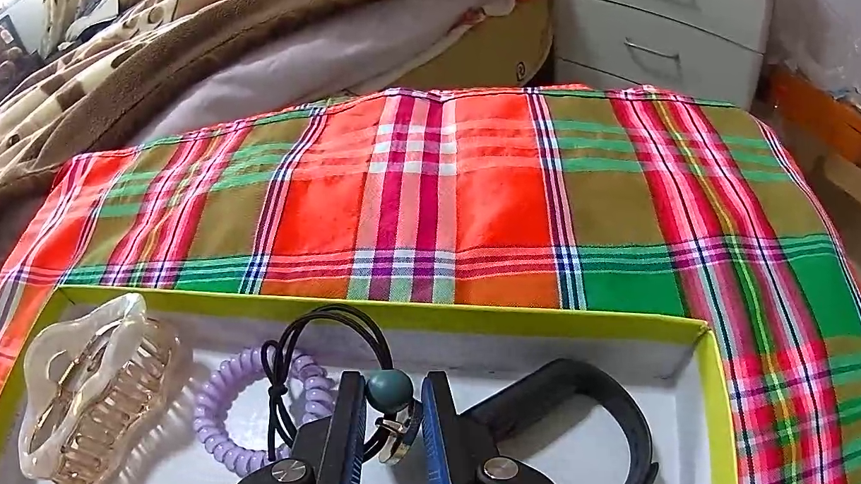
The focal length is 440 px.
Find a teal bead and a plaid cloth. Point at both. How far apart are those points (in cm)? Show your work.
Teal bead: pixel (386, 388), depth: about 11.8 cm
Plaid cloth: pixel (563, 196), depth: about 18.1 cm
Gap across the image: about 10.3 cm
Depth gap = 18.1 - 11.8 = 6.3 cm
Straight-line distance = sqrt(gap across the image^2 + depth gap^2) = sqrt(10.3^2 + 6.3^2) = 12.1 cm
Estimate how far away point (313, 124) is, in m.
0.250
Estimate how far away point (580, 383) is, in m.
0.120
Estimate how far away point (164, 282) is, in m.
0.202
